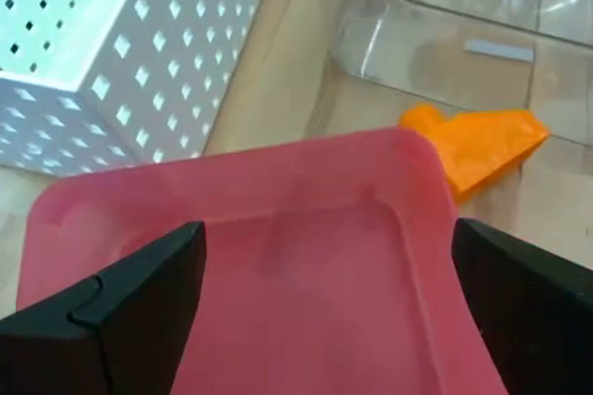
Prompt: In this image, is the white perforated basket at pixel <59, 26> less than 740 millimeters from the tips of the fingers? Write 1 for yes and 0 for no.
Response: 1

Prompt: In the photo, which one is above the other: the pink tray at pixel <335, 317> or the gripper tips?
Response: the gripper tips

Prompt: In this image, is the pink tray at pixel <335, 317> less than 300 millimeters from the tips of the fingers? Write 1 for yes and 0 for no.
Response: 1

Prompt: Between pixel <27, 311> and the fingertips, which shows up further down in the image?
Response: pixel <27, 311>

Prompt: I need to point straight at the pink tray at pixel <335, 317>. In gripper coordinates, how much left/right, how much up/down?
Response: right 12 millimeters and down 98 millimeters

